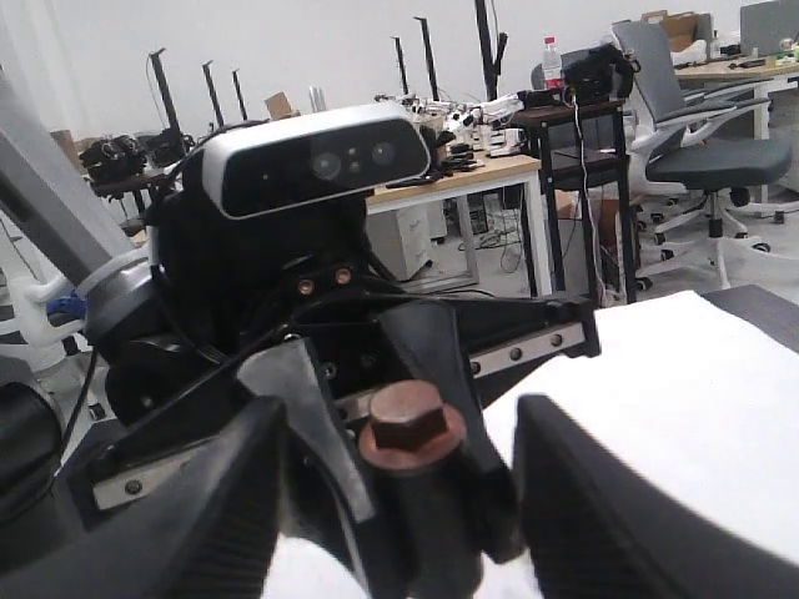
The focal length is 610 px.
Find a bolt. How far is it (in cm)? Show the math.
Location: (406, 411)
Opposite edges: (370, 422), (444, 410)
Span in pixels = √((444 − 370)² + (422 − 410)²) = 75 px
Actual span ≈ 1.5 cm
Distance from the camera = focal length × actual span ÷ span in pixels = 610 × 1.5 ÷ 75 = 12.2 cm
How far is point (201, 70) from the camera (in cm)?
451.9
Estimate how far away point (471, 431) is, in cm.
13.1
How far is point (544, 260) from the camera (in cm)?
201.9
